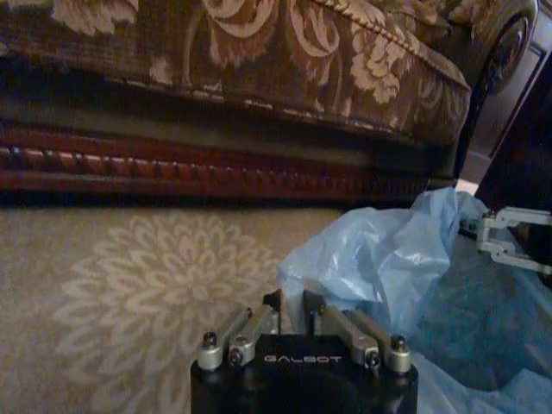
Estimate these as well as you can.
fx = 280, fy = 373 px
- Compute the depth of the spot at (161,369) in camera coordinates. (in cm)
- The estimated depth of the spot at (161,369) from the camera is 42.3 cm.
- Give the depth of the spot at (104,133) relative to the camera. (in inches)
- From where the picture was taken, the spot at (104,133) is about 19.8 in away.
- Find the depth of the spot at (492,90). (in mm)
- The spot at (492,90) sits 1084 mm from the camera.
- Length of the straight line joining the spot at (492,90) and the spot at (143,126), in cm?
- The direct distance between the spot at (492,90) and the spot at (143,126) works out to 123.5 cm.
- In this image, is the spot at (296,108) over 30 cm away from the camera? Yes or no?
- yes
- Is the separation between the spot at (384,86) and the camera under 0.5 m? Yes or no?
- no
